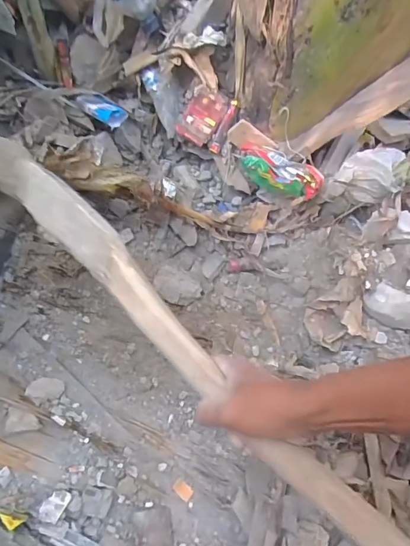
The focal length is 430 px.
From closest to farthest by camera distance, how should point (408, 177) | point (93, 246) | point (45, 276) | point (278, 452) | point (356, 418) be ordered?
point (356, 418) → point (278, 452) → point (93, 246) → point (408, 177) → point (45, 276)

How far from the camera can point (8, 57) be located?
2.865 ft

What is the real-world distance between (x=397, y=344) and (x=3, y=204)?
719 millimetres

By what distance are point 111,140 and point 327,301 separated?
549 millimetres

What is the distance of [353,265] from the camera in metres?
0.851

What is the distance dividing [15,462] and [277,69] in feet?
2.658

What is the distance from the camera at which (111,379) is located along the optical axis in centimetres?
85.5

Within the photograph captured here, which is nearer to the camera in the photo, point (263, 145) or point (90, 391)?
point (90, 391)

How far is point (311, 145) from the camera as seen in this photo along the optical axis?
83.6cm

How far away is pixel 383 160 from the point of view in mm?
783

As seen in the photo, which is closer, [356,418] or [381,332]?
[356,418]

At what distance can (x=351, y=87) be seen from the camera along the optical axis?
786 millimetres

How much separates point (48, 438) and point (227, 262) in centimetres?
50.0

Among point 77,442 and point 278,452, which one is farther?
point 77,442

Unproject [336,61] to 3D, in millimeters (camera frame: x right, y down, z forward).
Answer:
(218, -349, 713)

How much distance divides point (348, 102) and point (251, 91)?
18.4cm

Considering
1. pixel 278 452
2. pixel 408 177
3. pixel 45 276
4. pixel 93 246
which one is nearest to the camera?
pixel 278 452

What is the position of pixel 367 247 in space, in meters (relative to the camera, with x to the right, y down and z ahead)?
(0.332, -0.051, 0.882)

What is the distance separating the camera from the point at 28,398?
760 millimetres

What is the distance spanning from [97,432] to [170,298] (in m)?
0.289

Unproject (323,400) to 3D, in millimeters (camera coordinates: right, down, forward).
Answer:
(101, 109, 369)

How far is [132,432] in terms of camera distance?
829mm

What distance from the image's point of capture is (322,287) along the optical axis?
3.008 feet
